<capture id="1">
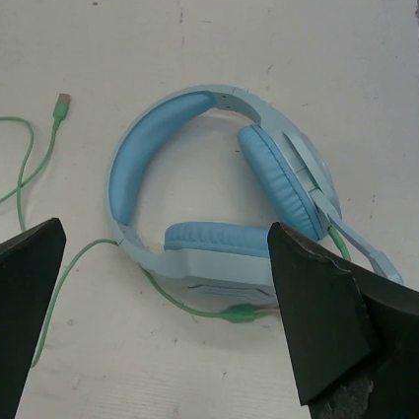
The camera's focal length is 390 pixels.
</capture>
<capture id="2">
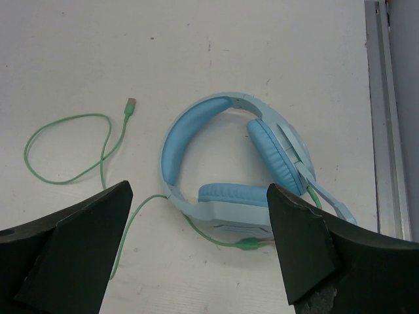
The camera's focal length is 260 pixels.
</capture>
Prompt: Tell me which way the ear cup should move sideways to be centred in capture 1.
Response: Left

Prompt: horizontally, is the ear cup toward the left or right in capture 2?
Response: Right

